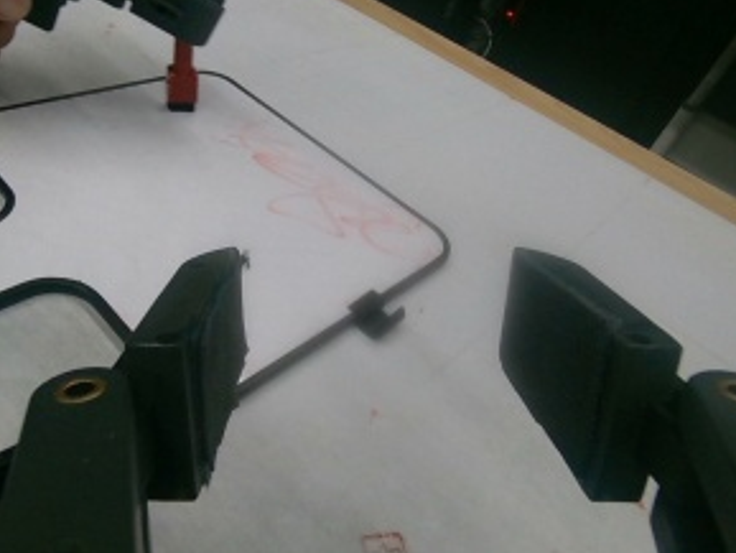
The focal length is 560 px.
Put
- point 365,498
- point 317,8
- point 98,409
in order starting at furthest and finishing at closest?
point 317,8
point 365,498
point 98,409

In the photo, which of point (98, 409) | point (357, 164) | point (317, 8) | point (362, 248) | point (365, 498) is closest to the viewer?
point (98, 409)

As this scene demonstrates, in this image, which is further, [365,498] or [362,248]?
[362,248]

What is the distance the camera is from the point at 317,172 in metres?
0.30

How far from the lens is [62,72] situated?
0.31 meters

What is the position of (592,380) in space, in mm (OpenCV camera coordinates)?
(32, 15, 81)

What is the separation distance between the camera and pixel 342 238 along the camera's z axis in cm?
26.4

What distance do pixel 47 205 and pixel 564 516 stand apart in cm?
23.6

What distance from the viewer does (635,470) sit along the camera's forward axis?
0.08 metres

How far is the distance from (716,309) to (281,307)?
24.0 centimetres

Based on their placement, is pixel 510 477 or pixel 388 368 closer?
pixel 510 477

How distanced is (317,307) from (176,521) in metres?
0.10

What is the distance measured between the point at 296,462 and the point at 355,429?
2.5cm

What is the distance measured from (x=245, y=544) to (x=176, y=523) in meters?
0.02

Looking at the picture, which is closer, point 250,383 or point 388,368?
point 250,383

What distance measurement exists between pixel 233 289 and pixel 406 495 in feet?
0.39

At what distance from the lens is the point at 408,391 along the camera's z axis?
0.21 metres

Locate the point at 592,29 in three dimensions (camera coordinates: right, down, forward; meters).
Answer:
(0.676, -0.749, 1.716)

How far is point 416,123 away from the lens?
378 millimetres

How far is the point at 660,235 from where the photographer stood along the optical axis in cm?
35.3

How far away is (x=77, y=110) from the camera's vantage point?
28.2cm

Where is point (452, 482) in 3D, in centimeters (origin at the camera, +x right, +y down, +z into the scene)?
(2.8, 7.1, 19.1)

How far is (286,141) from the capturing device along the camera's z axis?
312 mm
